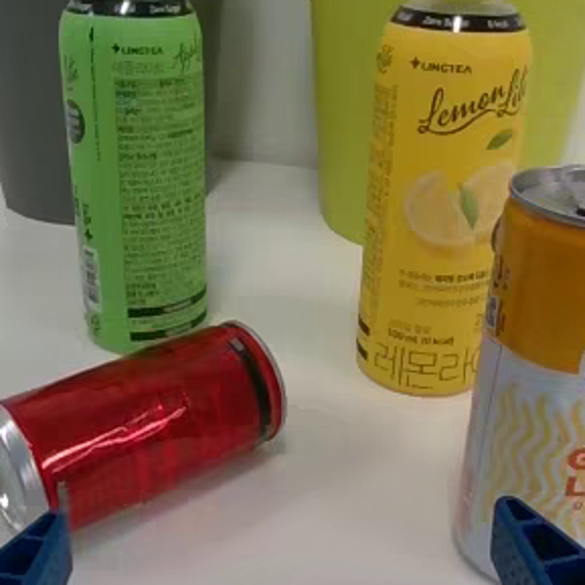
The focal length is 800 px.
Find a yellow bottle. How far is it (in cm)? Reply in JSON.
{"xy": [452, 81], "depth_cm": 30.2}
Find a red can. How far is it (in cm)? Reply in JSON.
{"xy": [102, 442], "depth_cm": 26.3}
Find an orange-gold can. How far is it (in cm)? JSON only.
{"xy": [583, 292], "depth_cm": 21.1}
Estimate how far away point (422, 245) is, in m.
0.33
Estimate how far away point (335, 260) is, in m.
0.51
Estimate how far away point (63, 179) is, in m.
0.53
